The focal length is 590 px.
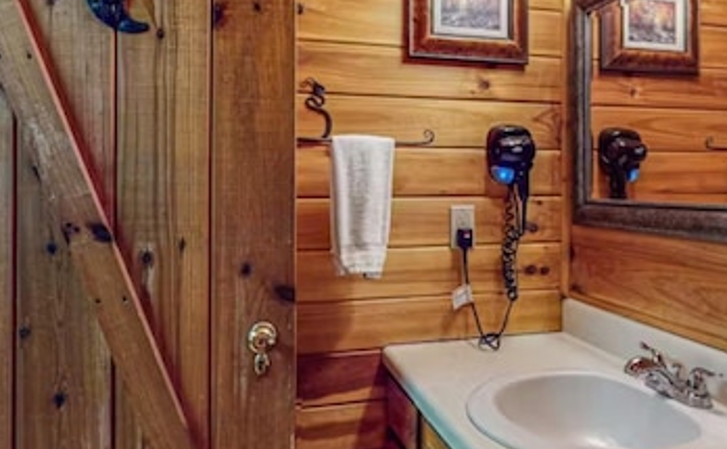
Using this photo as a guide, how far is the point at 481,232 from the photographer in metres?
1.60

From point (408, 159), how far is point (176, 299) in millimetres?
682

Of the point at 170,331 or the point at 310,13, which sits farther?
the point at 310,13

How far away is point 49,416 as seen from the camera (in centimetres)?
116

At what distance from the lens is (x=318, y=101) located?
4.86 feet

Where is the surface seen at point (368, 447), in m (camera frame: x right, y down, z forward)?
(0.02, 0.59, 1.58)

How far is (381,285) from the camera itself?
1549 mm

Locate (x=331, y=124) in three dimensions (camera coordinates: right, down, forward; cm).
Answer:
(-8, -25, 149)

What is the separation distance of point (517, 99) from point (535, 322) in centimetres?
63

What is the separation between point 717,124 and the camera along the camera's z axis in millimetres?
1118

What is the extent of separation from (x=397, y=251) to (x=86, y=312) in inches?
29.2

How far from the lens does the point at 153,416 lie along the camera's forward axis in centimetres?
116

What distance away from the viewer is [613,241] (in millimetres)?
1446

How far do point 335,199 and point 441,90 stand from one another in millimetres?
433

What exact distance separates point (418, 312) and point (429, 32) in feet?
2.43

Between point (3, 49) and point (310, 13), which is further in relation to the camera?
point (310, 13)

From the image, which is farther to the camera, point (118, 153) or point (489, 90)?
point (489, 90)

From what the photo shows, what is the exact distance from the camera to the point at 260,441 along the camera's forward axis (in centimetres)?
121

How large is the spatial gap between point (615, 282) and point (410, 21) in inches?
33.4

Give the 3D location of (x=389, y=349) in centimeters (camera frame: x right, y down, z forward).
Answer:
(7, 32, 154)

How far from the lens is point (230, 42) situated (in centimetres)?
116
